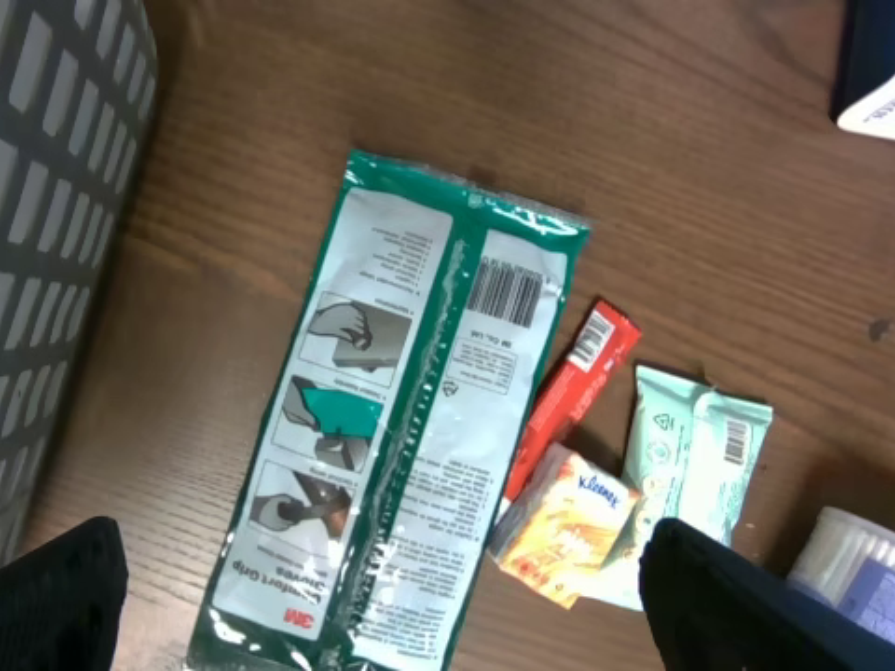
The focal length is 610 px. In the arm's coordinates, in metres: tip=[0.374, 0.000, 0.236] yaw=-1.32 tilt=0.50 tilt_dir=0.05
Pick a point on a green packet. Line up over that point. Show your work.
Green packet: at (440, 280)
Spot straight below the gripper: (333, 413)
Error right in the picture ≈ 0.057 m
Error up in the picture ≈ 0.071 m
Picture right, in the arm's axes = (cos(yaw), sin(yaw)) = (cos(-1.32), sin(-1.32)) = (0.248, -0.969)
Picture up, in the arm's axes = (-sin(yaw), cos(yaw)) = (0.969, 0.248)
Move = error right * picture right + error up * picture up = 0.057 * (0.248, -0.969) + 0.071 * (0.969, 0.248) = (0.083, -0.038) m
New position = tip + move = (0.374, 0.000) + (0.083, -0.038) = (0.457, -0.038) m
Distance to move = sqrt(0.083^2 + (-0.038)^2) = 0.091 m
Already lined up (within 0.02 m)? 0.091 >= 0.02, so no
